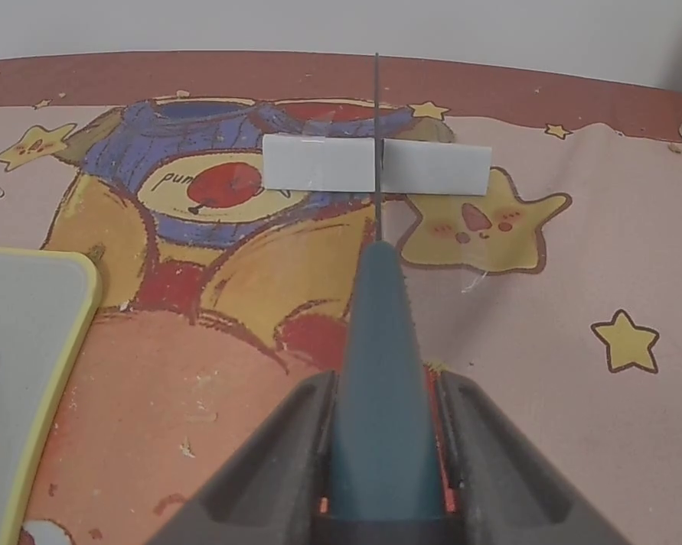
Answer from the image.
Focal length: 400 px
1. Which is nearer to the camera, would you say: point (117, 482) or point (664, 87)? Reply in plain English.
Should be point (117, 482).
2. Tell me how far into the scene point (303, 81) sits, measured from the camera. Give it in centimeters. Round it. Reply in plain English.
Point (303, 81) sits about 28 centimeters away.
3. Quick one: depth of point (669, 470), in centimeters? Round it. Reply in plain English.
Somewhere near 11 centimeters.
4. How far off is point (520, 190) from whoever took this picture, in centimeters? Round it. Reply in plain English.
The camera is 19 centimeters from point (520, 190).
5. Find the distance between point (177, 400) and the camera. Give it in centimeters. Round it. Reply in plain English.
That's 14 centimeters.
6. Please tell me the depth of point (319, 237) as seen from the camera. Give it in centimeters. Round it. Reply in plain English.
It's 18 centimeters away.
7. How far is point (319, 237) located from point (117, 482), in centimeters? Round it. Reply in plain English.
~12 centimeters
8. How far do you reckon point (177, 400) is from point (303, 81), in centimeters? Round it. Reply in plain English.
It's about 24 centimeters.
